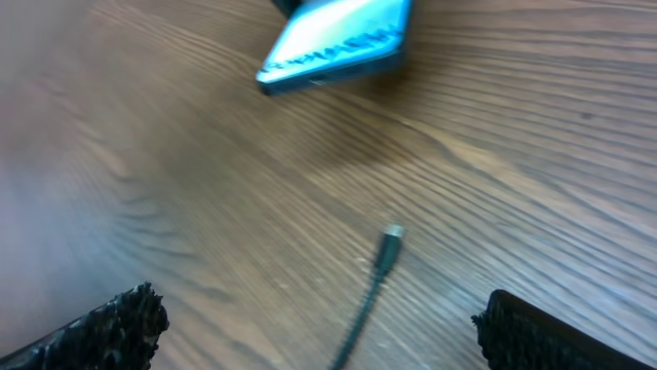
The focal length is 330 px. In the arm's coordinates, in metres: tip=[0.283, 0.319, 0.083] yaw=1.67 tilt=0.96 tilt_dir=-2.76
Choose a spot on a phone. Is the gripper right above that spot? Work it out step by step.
Phone: pixel (343, 36)
Spot straight below the gripper: (391, 329)
Gap right in the picture ≈ 0.005 m (measured in the arm's xy plane; from this camera angle, the point appears left of the landing spot)
Gap up in the picture ≈ 0.121 m
Picture right, in the arm's axes = (cos(yaw), sin(yaw)) = (cos(1.67), sin(1.67)) = (-0.099, 0.995)
Picture up, in the arm's axes = (-sin(yaw), cos(yaw)) = (-0.995, -0.099)
Move = gap right · picture right + gap up · picture up = 0.005 · (-0.099, 0.995) + 0.121 · (-0.995, -0.099) = (-0.121, -0.007) m
Target = tip + move = (0.283, 0.319) + (-0.121, -0.007) = (0.162, 0.312) m
Length of the move = √((-0.121)² + (-0.007)²) = 0.121 m
Lined up (within 0.02 m)? 0.121 ≥ 0.02, so no
